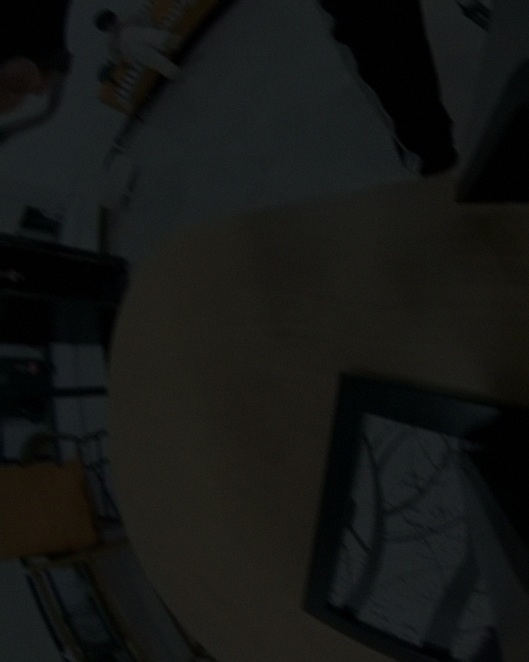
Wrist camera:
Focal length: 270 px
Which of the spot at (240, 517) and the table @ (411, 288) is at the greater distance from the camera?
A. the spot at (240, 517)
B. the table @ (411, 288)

A.

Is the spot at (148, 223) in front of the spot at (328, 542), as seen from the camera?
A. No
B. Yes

A.

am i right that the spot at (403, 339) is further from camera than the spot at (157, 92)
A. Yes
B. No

B.

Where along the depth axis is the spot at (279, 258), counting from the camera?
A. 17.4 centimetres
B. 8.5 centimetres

A.

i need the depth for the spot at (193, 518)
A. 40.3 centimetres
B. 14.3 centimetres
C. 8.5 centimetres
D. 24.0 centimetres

D.

